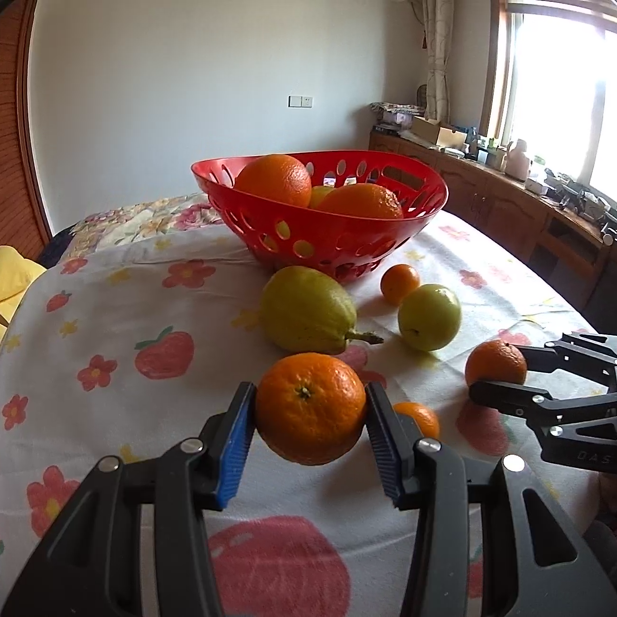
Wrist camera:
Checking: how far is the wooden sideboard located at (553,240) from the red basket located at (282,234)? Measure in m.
1.302m.

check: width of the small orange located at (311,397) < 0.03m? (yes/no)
No.

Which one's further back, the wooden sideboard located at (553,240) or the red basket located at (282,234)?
The wooden sideboard.

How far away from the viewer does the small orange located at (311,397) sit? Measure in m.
0.099m.

